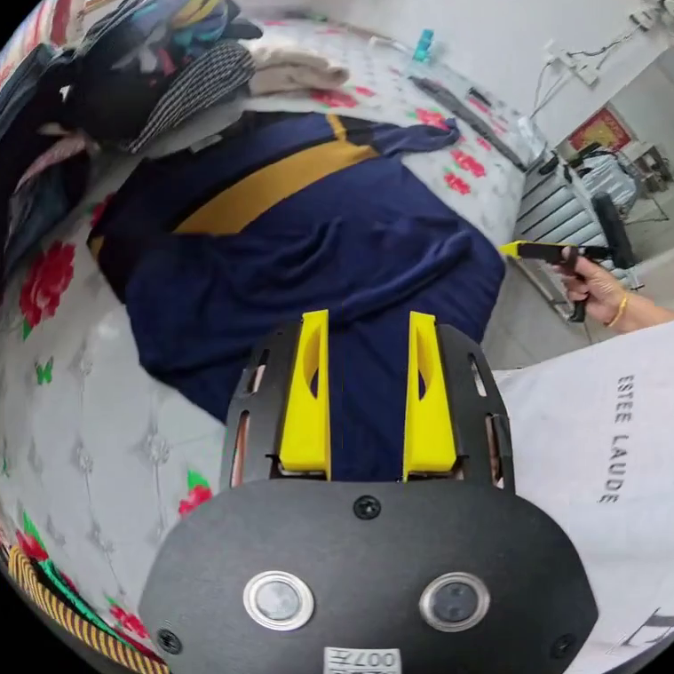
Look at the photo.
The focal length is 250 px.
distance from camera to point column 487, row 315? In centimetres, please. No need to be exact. About 41 cm
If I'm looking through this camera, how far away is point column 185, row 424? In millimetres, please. About 257 mm
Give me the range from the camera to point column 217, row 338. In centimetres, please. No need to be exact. About 28 cm
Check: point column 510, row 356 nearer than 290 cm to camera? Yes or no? Yes
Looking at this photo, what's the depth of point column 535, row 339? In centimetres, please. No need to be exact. About 162 cm
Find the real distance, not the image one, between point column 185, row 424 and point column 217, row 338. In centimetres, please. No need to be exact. About 11 cm
